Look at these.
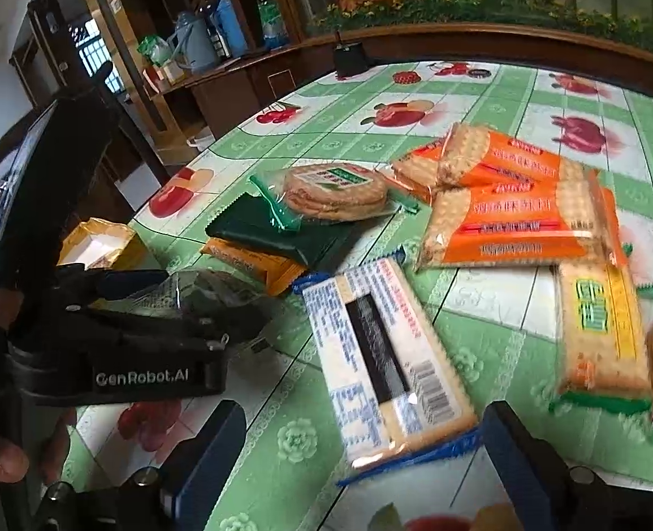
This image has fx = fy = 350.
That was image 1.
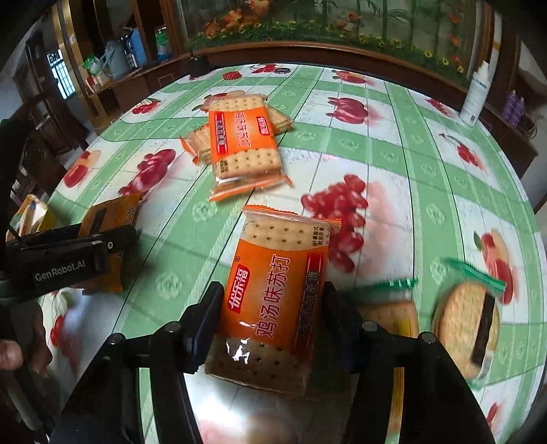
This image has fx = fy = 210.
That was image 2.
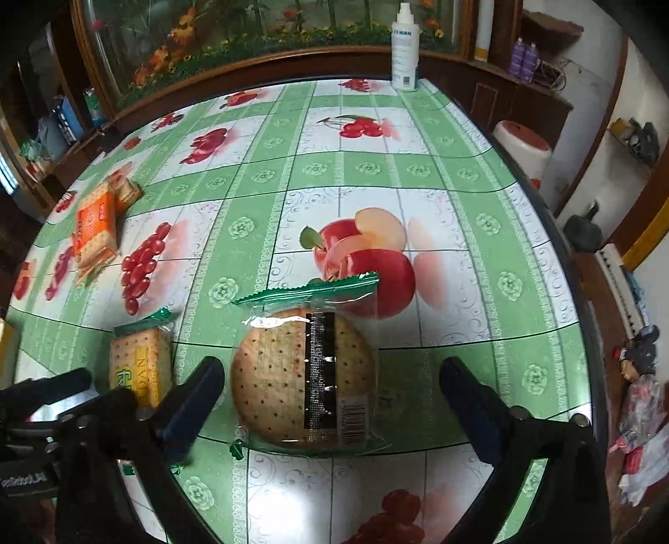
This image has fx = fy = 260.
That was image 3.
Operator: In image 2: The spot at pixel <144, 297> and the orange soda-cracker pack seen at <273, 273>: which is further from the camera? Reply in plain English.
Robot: It's the spot at pixel <144, 297>.
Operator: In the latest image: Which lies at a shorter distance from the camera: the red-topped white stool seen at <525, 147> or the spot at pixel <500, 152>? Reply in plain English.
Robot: The spot at pixel <500, 152> is in front.
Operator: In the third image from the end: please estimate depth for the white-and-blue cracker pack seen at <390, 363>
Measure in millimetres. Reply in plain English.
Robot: The camera is 146mm from the white-and-blue cracker pack seen at <390, 363>.
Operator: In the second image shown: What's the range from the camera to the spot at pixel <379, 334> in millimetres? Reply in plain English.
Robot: 67mm or so.
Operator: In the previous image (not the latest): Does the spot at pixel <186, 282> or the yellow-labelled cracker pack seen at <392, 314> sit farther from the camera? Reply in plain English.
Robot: The spot at pixel <186, 282>.
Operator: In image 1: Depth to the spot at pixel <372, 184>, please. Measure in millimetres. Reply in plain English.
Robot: Maybe 239mm.
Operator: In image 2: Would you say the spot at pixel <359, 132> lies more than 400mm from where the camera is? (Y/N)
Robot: N
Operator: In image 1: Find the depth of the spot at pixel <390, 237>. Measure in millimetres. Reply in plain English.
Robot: Roughly 231mm.
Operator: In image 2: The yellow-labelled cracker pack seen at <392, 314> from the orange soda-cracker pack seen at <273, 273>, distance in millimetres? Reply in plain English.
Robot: My estimate is 73mm.
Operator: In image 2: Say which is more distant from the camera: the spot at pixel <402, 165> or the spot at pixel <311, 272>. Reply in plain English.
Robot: The spot at pixel <402, 165> is the more distant one.
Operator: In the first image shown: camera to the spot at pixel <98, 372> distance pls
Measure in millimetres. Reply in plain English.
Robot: Roughly 90mm.
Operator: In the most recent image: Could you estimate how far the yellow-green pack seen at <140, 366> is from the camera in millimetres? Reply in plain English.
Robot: Maybe 119mm.
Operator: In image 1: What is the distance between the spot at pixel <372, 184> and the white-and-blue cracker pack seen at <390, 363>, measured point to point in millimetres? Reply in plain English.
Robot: I get 136mm.
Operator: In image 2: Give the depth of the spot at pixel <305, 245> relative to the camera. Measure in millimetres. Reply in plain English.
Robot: I'd estimate 113mm.
